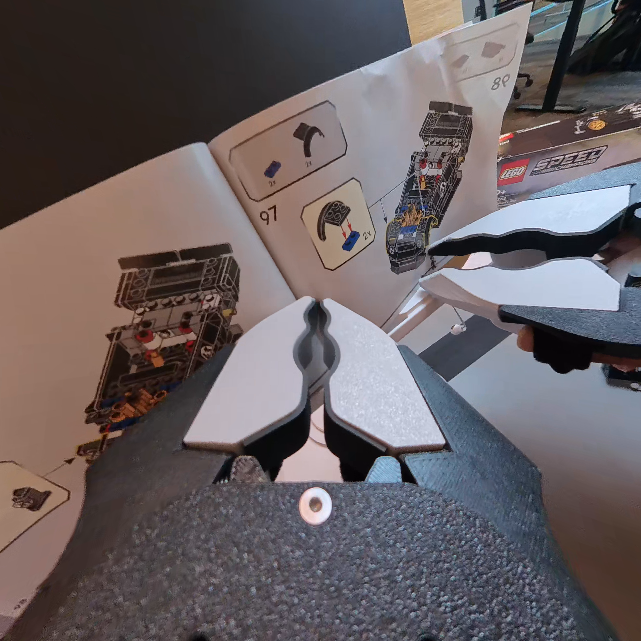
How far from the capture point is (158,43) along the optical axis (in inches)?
3.73

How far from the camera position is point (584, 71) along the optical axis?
2.728 metres

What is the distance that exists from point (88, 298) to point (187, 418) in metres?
0.061

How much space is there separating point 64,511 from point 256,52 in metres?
0.199

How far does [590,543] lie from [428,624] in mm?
277

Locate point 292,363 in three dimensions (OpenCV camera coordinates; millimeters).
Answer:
(-9, 14, 86)

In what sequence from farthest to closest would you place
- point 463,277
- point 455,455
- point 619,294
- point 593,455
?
point 593,455, point 463,277, point 619,294, point 455,455

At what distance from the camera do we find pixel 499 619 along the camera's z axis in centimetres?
3.8

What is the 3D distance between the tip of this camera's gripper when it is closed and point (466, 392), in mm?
238

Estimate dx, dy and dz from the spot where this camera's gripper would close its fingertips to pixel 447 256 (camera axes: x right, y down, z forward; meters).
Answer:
(0.087, -0.034, 0.039)

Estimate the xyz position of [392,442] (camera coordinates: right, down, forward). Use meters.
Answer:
(0.017, 0.029, 0.064)

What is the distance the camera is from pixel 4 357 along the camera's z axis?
91mm

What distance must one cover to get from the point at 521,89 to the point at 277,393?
4.299 m

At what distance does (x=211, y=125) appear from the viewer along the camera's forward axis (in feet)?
0.352

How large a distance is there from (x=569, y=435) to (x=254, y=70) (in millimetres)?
355

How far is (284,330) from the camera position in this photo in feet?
0.331

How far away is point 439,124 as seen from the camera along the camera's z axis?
5.95 inches

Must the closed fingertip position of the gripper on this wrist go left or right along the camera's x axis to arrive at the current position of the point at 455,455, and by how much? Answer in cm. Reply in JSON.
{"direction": "right", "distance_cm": 3.2}

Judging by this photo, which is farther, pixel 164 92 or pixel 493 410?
pixel 493 410

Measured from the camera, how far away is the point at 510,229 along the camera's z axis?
149 millimetres

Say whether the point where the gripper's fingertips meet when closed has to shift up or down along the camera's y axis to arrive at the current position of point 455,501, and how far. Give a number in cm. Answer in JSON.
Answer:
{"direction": "down", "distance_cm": 4.5}

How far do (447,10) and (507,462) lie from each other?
21.9cm

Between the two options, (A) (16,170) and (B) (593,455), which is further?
(B) (593,455)

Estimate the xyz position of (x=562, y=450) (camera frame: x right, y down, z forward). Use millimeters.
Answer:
(216, 116, 240)

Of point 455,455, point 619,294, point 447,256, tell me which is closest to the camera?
point 455,455

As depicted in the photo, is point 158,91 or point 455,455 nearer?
point 455,455

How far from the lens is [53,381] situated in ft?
0.318
